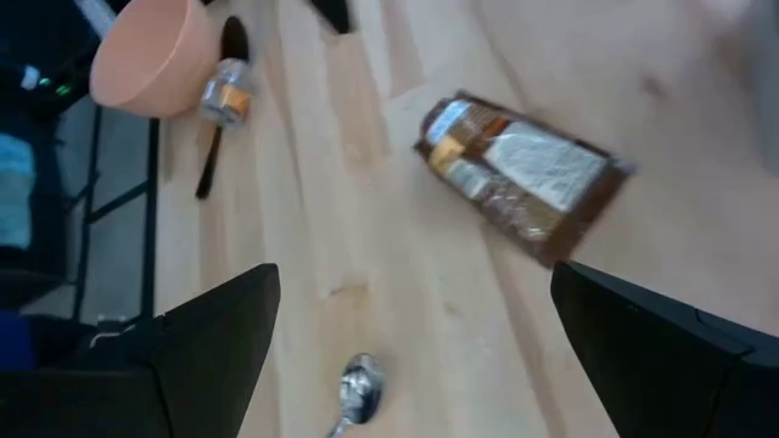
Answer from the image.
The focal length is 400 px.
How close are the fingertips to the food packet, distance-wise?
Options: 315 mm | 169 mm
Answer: 169 mm
